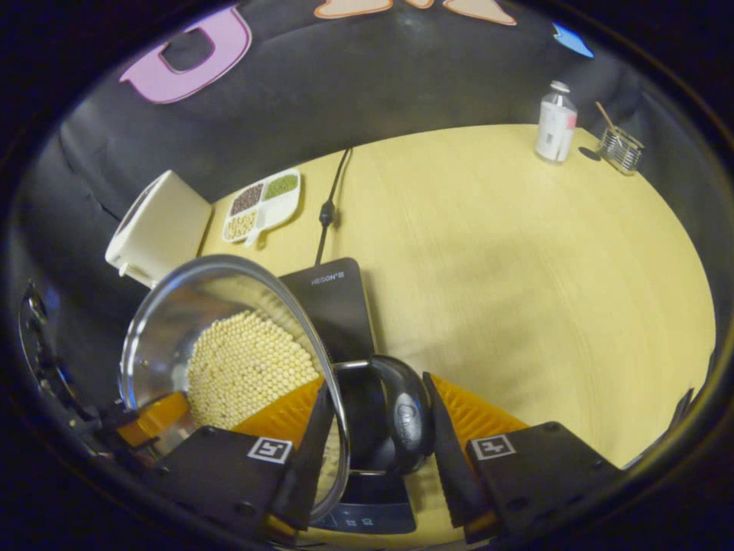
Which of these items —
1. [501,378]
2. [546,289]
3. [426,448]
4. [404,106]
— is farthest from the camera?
[404,106]

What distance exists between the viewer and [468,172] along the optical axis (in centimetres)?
33.2

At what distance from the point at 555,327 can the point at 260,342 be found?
11.48 inches

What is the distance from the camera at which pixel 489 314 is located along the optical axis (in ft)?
0.734

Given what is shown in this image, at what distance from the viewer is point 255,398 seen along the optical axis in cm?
17.3

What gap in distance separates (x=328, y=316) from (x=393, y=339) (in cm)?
7.7

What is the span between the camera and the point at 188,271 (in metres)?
0.175

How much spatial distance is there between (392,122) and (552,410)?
0.566m

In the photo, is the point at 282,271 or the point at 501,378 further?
the point at 282,271

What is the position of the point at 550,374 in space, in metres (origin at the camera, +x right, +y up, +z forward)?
(0.181, -0.110, 0.172)

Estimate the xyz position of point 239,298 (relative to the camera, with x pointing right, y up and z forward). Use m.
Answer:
(-0.113, -0.023, 0.196)

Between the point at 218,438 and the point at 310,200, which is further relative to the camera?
the point at 310,200

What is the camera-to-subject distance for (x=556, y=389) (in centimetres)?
16.2

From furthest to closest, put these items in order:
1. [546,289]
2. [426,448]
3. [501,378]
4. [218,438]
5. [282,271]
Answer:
[282,271]
[546,289]
[501,378]
[426,448]
[218,438]

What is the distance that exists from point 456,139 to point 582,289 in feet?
1.243

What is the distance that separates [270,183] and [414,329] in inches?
15.24

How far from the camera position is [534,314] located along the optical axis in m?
0.208

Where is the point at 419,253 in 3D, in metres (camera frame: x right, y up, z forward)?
(0.061, 0.029, 0.281)

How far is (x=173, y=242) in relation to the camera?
31.6cm

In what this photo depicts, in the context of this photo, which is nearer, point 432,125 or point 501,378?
point 501,378

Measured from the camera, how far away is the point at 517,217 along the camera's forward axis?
271mm

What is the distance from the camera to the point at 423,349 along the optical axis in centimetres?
22.5

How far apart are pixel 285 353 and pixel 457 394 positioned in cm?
14.0
